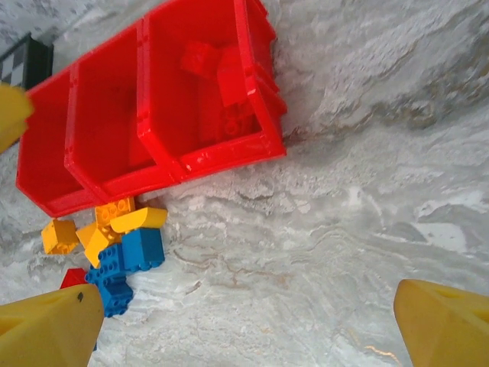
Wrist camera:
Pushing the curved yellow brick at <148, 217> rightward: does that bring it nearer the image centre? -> yes
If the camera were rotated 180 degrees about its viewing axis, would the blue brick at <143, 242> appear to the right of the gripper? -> yes
